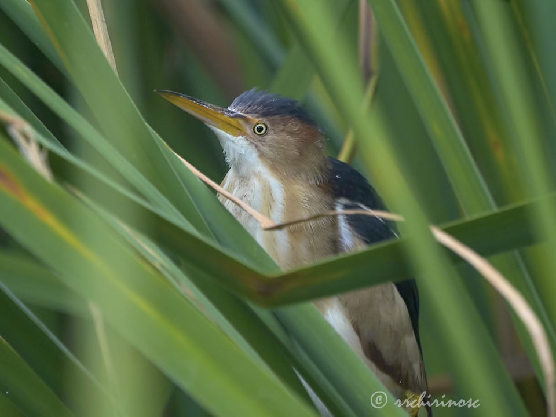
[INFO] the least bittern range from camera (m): 0.51
